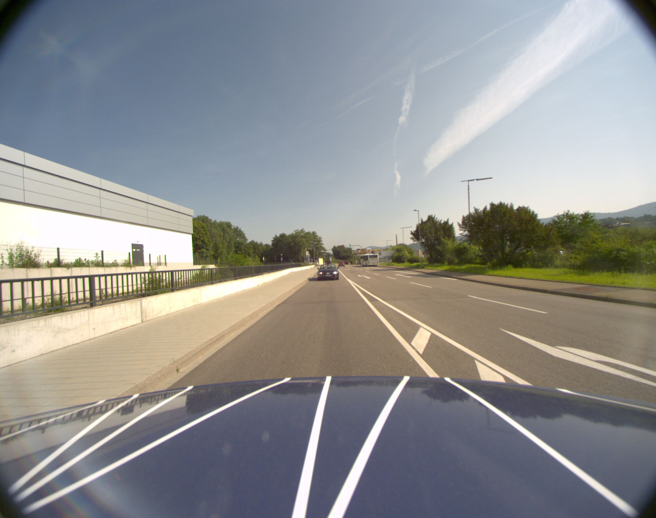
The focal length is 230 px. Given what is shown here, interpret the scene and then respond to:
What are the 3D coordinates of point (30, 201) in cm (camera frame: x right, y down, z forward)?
(-1756, -350, 1355)

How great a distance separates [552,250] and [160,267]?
32275 millimetres

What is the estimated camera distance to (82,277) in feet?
45.0

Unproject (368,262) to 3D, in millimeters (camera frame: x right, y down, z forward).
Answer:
(9534, 237, 55804)

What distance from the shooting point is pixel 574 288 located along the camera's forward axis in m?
9.99

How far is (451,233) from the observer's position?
3310 cm

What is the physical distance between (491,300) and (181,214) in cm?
2987

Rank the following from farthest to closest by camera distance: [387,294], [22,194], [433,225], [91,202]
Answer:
1. [433,225]
2. [91,202]
3. [22,194]
4. [387,294]

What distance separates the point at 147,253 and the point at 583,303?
2945 centimetres

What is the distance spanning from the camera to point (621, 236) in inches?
563

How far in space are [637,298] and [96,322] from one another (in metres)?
15.2

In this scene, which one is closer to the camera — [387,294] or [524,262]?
[387,294]

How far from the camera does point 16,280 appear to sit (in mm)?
10752

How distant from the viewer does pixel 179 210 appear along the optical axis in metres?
25.9

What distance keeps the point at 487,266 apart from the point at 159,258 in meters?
32.8

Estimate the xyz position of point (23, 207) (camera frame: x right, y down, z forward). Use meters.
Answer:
(-17.76, -3.16, 13.38)

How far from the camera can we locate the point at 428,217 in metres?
36.2

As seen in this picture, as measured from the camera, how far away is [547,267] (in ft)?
53.7

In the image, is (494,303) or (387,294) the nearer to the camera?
(494,303)

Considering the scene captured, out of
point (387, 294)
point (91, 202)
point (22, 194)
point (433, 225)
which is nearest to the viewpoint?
point (387, 294)

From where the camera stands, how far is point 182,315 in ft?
24.3

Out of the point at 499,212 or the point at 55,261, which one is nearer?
the point at 55,261

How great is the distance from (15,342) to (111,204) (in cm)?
2005
